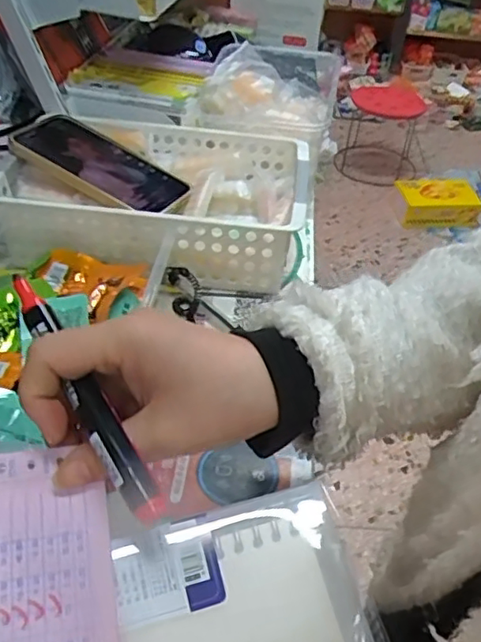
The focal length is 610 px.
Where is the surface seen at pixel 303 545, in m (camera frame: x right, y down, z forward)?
(0.030, 0.108, 0.286)

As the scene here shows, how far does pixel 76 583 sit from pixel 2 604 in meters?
0.030

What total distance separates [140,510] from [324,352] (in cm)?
10.4

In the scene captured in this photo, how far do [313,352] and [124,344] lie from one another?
0.274 feet

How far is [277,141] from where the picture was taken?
1.968ft

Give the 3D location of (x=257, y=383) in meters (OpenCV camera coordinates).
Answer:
(0.008, 0.028, 0.269)

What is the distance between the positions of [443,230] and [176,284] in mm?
1907

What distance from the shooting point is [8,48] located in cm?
60.7

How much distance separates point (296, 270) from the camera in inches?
22.40

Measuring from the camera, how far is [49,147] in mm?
534

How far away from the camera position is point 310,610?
0.894ft

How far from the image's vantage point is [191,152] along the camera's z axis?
0.600 meters

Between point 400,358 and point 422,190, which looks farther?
point 422,190

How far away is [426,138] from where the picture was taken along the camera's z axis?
2.728 metres

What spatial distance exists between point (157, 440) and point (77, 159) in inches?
13.88

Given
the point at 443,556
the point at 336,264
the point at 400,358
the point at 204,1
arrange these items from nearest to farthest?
the point at 443,556 → the point at 400,358 → the point at 204,1 → the point at 336,264

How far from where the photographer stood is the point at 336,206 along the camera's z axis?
7.566 ft

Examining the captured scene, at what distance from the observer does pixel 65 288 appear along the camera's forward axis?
48.2 cm

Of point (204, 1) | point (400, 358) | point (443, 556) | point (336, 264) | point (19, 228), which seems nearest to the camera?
point (443, 556)

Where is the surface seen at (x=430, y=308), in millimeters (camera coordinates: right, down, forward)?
(100, -6, 313)

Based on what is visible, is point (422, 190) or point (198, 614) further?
point (422, 190)

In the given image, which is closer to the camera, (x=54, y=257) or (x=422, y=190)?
(x=54, y=257)

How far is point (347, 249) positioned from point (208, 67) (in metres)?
1.503
